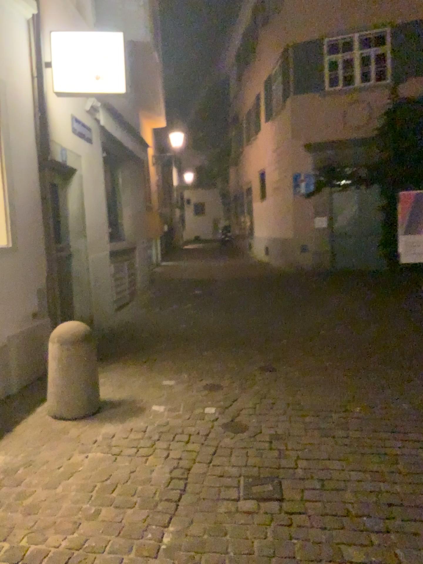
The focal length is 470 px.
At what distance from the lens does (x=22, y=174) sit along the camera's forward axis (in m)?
4.12

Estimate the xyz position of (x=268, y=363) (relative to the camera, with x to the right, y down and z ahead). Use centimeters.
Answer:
(59, 89, 480)

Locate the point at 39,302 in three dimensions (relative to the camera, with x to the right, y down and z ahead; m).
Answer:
(-1.60, 0.24, 4.42)

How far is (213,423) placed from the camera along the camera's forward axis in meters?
3.45

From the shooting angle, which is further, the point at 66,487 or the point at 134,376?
the point at 134,376

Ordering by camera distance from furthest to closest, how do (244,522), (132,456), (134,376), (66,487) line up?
(134,376) → (132,456) → (66,487) → (244,522)

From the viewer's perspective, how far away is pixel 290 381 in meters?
4.31

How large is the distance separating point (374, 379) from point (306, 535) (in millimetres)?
2346

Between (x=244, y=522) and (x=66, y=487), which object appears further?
(x=66, y=487)

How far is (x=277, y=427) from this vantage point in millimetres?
3369

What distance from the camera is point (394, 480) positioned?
269cm

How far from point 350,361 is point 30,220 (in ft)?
11.0

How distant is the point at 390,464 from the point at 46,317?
130 inches

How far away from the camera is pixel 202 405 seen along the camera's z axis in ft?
12.4

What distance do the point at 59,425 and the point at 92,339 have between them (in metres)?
0.65

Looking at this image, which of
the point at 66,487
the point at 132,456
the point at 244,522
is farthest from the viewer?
the point at 132,456

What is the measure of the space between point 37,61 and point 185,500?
4003 millimetres

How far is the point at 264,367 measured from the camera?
468 cm

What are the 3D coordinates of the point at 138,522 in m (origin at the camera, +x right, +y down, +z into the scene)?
(-0.35, 1.20, 2.31)

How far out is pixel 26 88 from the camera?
4.13 metres

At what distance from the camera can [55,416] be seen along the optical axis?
3.47 meters

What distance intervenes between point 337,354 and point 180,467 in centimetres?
266

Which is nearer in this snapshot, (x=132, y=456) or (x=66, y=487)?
(x=66, y=487)
